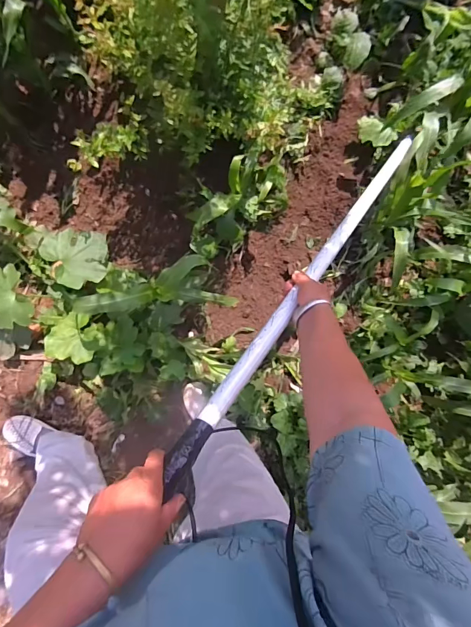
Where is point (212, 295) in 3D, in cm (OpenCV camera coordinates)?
(-5.6, -4.5, 89.1)

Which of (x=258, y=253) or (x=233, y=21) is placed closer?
(x=233, y=21)

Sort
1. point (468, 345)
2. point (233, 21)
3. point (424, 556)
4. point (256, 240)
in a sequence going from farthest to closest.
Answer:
point (256, 240), point (468, 345), point (233, 21), point (424, 556)

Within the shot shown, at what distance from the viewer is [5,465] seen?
1012mm

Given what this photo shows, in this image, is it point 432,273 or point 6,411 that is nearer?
point 6,411

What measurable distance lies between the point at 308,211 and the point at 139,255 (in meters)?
0.564

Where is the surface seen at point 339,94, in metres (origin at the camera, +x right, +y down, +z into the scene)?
(0.325, -0.687, 1.152)

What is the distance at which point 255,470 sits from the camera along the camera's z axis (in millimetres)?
697

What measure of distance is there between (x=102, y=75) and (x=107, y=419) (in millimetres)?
1013

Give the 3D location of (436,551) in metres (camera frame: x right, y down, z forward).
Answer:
(0.118, 0.140, 0.215)

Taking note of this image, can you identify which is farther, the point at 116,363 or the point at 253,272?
the point at 253,272

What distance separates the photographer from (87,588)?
30.3cm

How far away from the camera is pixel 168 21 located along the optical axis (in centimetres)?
66.8

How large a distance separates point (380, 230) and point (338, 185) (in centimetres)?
20.4

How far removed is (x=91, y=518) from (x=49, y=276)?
86.3 centimetres

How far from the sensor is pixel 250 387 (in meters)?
1.032

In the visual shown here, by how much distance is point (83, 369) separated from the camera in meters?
1.026

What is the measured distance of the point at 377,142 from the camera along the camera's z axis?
105.6cm

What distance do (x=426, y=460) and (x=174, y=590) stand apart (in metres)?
0.937

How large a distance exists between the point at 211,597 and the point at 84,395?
87.8cm

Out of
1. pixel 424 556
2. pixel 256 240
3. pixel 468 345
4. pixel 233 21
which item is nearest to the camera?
pixel 424 556

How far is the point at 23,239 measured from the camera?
1.059 meters

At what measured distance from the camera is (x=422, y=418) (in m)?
1.062
